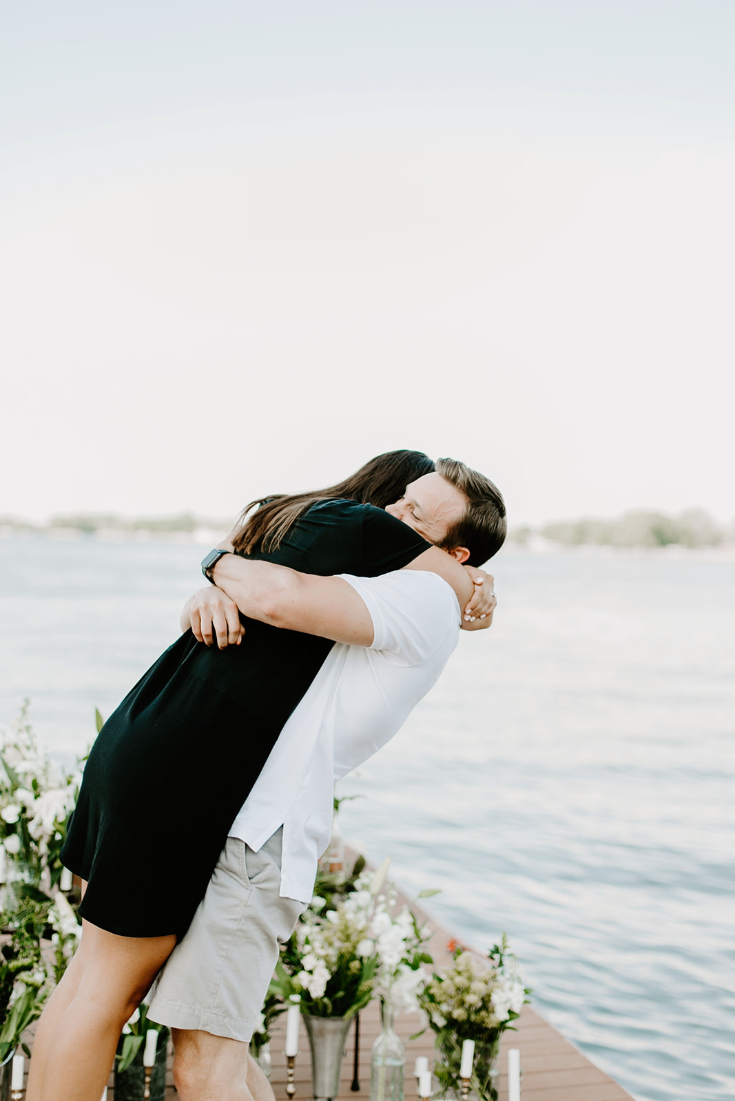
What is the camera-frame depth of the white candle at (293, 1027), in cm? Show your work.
Opposite edges: (294, 1004), (291, 1056)
Real span across the line of sight ≈ 13.2 cm
Span in the image = √((294 − 291)² + (1056 − 1004)²) = 52 px
Focal length ≈ 960 px
Distance = focal length × real span ÷ span in the image = 960 × 13.2 ÷ 52 = 243.7 cm
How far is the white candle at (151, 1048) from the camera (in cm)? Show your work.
Opposite edges: (153, 1028), (148, 1067)
Real span across the line of sight ≈ 9.6 cm
Span in the image = √((153 − 148)² + (1067 − 1028)²) = 39 px
Distance = focal length × real span ÷ span in the image = 960 × 9.6 ÷ 39 = 236.3 cm
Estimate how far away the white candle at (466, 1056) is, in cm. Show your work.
Opposite edges: (469, 1038), (465, 1078)
Real span across the line of sight ≈ 10.0 cm
Span in the image = √((469 − 465)² + (1078 − 1038)²) = 40 px
Distance = focal length × real span ÷ span in the image = 960 × 10.0 ÷ 40 = 240.0 cm
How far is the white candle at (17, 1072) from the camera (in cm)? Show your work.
Opposite edges: (18, 1054), (16, 1091)
Real span across the line of sight ≈ 8.2 cm
Span in the image = √((18 − 16)² + (1091 − 1054)²) = 37 px
Distance = focal length × real span ÷ span in the image = 960 × 8.2 ÷ 37 = 212.8 cm
